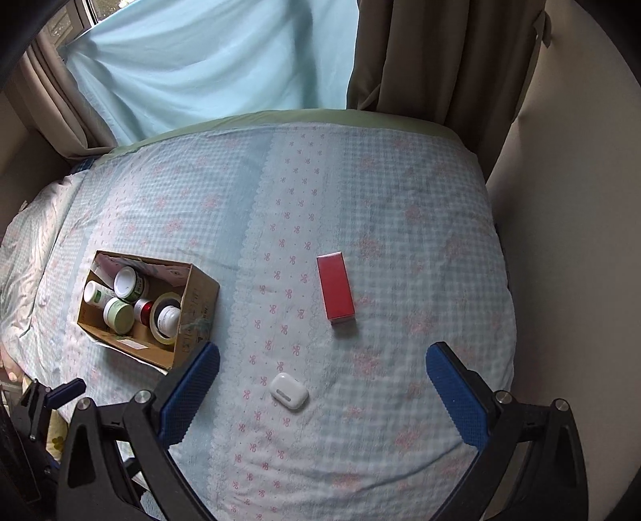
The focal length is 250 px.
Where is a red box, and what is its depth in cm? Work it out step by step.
Position in the image: (335, 284)
Edge pixels: (329, 254), (342, 321)
Apparent size = sqrt((342 - 329)**2 + (321 - 254)**2) = 68 px
Physical size ~ 10.5 cm
Distance from the camera = focal length * physical size / apparent size = 250 * 10.5 / 68 = 38.6 cm
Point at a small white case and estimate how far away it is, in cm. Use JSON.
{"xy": [285, 388], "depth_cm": 33.9}
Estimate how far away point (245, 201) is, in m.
0.48
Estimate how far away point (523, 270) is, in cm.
46.8
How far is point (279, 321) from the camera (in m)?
0.39
